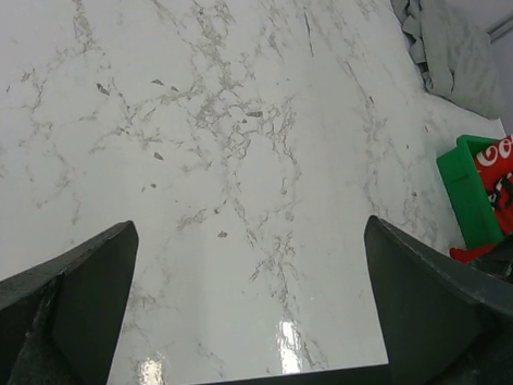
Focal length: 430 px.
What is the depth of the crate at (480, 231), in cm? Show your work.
Real size ≈ 17.4 cm
Edge pixels: (464, 135), (474, 247)
Apparent size = √((474 − 464)² + (247 − 135)²) = 112 px
Depth = focal length × real size / apparent size = 430 × 17.4 / 112 = 66.8 cm
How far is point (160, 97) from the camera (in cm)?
46.7
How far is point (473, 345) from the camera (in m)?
0.076
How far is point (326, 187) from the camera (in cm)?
54.8
